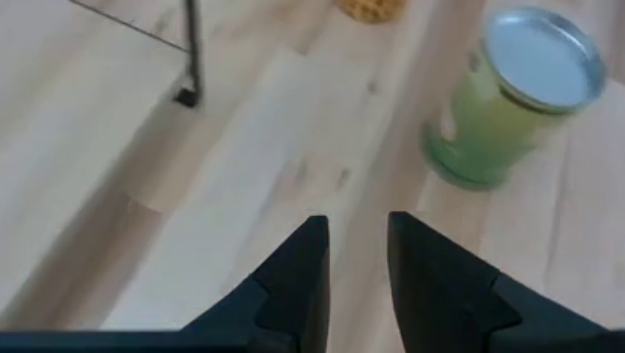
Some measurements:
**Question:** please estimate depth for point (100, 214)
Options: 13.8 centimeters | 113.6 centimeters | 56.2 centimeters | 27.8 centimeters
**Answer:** 27.8 centimeters

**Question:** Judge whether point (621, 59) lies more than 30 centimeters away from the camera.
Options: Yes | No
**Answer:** Yes

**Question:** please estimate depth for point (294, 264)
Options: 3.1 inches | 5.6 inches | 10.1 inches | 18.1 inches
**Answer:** 3.1 inches

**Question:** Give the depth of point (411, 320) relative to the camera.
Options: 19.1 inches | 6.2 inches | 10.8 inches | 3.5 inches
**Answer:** 3.5 inches

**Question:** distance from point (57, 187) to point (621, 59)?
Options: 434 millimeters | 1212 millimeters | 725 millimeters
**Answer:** 434 millimeters

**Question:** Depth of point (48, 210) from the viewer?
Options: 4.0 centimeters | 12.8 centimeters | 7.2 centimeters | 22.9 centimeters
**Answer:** 22.9 centimeters

